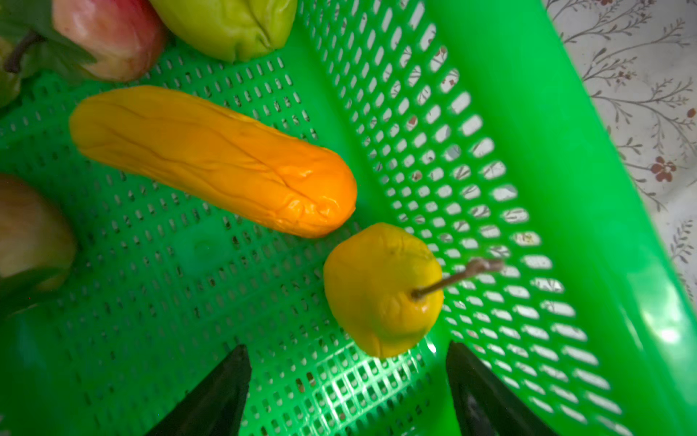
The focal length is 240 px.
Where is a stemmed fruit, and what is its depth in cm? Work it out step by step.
Pixel: (380, 291)
Endpoints: (364, 230), (439, 314)
Size in pixels = √((439 − 364)² + (314 − 230)²) = 113 px
Real size ≈ 4.4 cm
Distance from the camera = focal length × real size / size in pixels = 240 × 4.4 / 113 = 9.3 cm
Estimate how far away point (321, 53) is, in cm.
13.6
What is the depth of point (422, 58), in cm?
8.0
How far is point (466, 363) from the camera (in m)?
0.080
